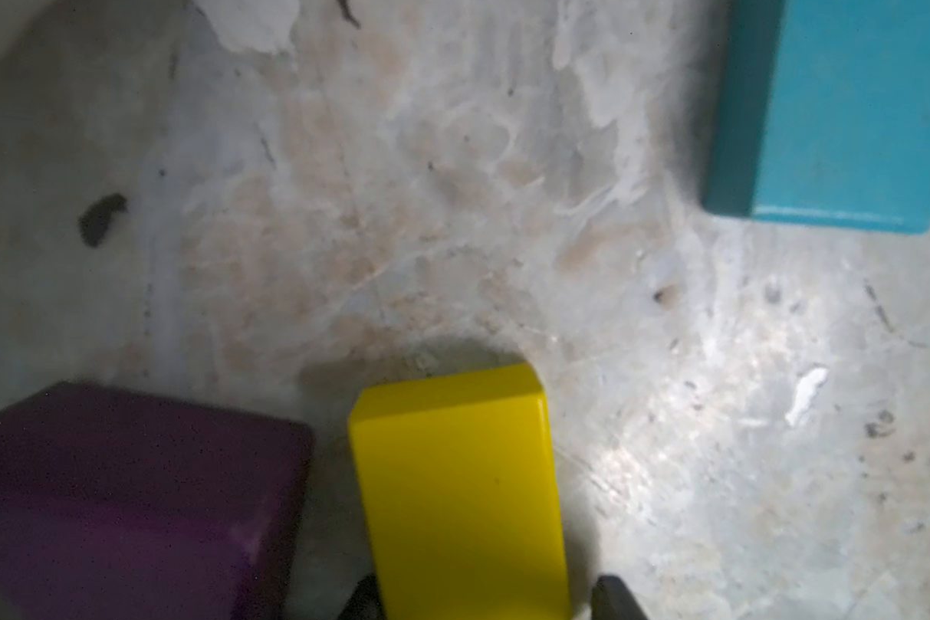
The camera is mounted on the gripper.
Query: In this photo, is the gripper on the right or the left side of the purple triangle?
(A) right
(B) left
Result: (A)
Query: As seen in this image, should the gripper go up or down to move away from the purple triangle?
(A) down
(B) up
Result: (A)
